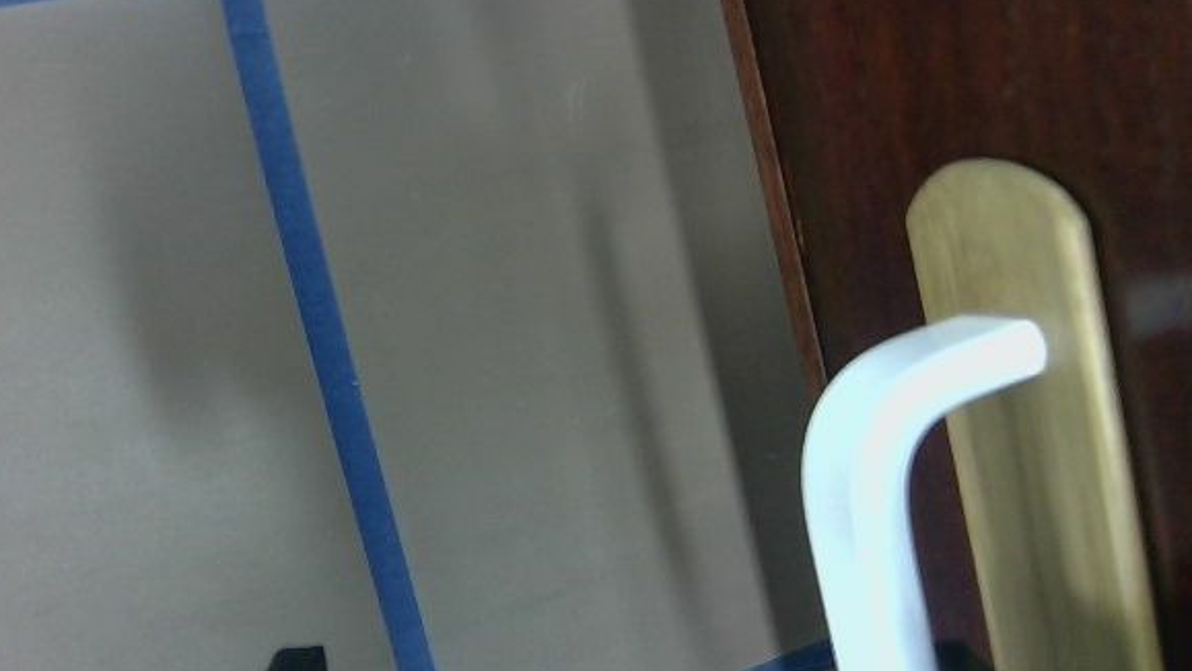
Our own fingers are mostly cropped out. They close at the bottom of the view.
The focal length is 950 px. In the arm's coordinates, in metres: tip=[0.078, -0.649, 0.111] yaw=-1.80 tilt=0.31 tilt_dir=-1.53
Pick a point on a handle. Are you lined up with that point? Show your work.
Handle: at (884, 525)
Going straight down, the gripper lands at: (466, 515)
Offset right in the picture: about 0.028 m
Offset up in the picture: about 0.028 m
Picture right, in the arm's axes = (cos(yaw), sin(yaw)) = (cos(-1.80), sin(-1.80)) = (-0.227, -0.974)
Picture up, in the arm's axes = (-sin(yaw), cos(yaw)) = (0.974, -0.227)
Move = offset right * picture right + offset up * picture up = 0.028 * (-0.227, -0.974) + 0.028 * (0.974, -0.227) = (0.021, -0.034) m
Goal = tip + move = (0.078, -0.649) + (0.021, -0.034) = (0.099, -0.683) m
Length of the move = sqrt(0.021^2 + (-0.034)^2) = 0.040 m
Lined up (within 0.02 m)? 0.040 >= 0.02, so no
